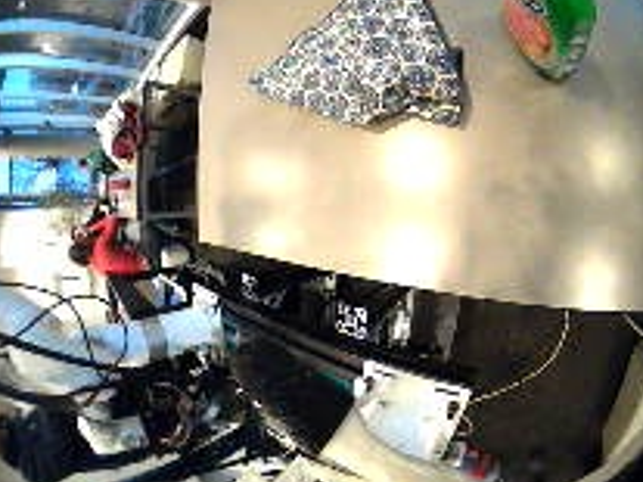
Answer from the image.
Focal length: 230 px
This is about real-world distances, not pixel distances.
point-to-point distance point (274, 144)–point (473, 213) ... 0.35 m
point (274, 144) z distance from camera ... 0.42 m
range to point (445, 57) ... 0.20 m
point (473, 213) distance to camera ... 0.25 m
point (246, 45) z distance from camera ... 0.44 m
